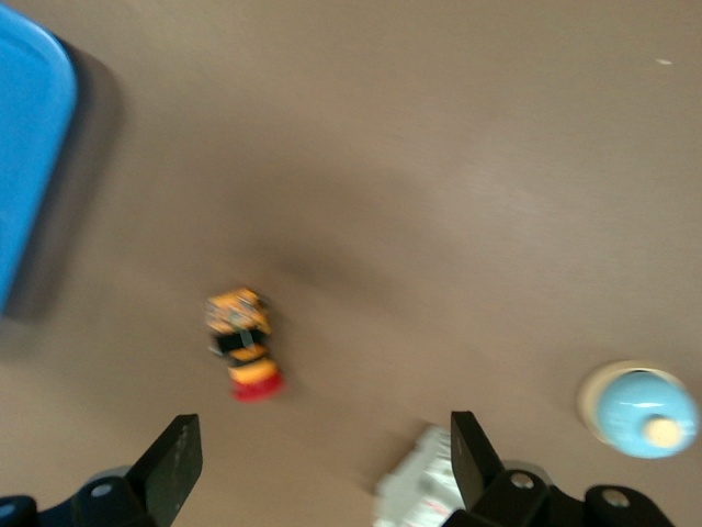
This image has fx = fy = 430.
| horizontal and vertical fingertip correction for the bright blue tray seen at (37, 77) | left by 0.215 m and up by 0.177 m |
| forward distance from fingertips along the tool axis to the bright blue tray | 0.163 m |
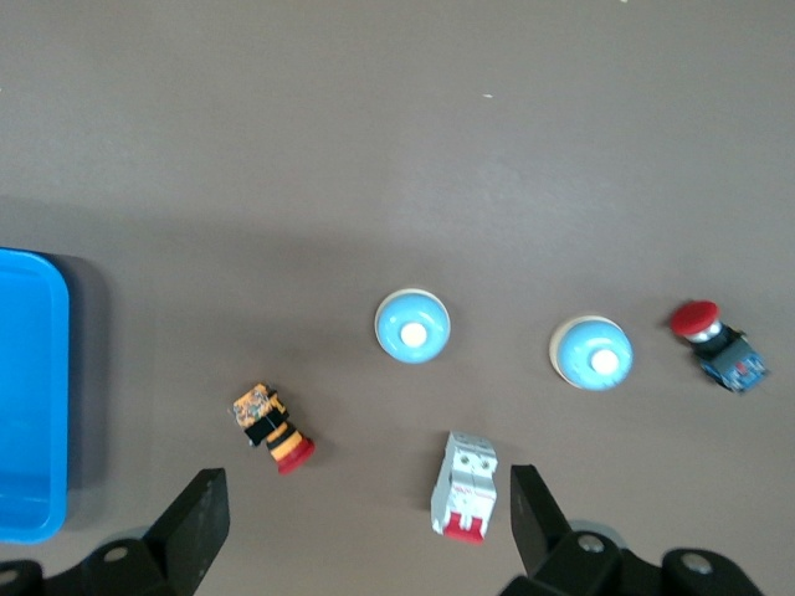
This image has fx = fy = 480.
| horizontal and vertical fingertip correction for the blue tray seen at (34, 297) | left by 0.309 m and up by 0.032 m |
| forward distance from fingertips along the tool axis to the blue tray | 0.263 m |
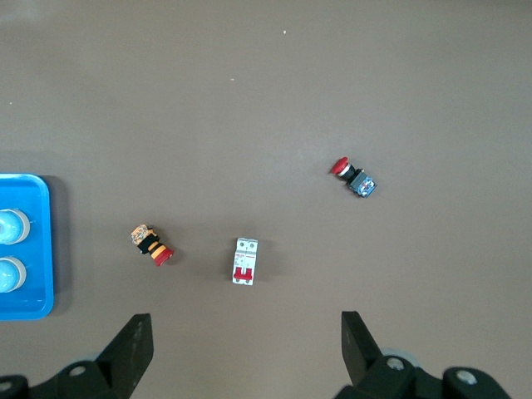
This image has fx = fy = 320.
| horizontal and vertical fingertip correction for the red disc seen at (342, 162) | right by 0.147 m and up by 0.080 m |
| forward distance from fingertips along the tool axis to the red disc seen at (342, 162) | 0.414 m |
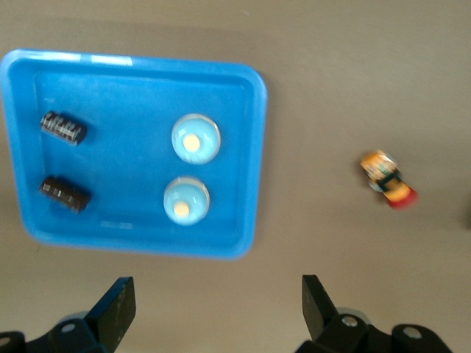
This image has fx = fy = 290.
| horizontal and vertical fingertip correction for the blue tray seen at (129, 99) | left by 0.131 m and up by 0.139 m |
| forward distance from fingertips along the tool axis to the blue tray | 0.237 m |
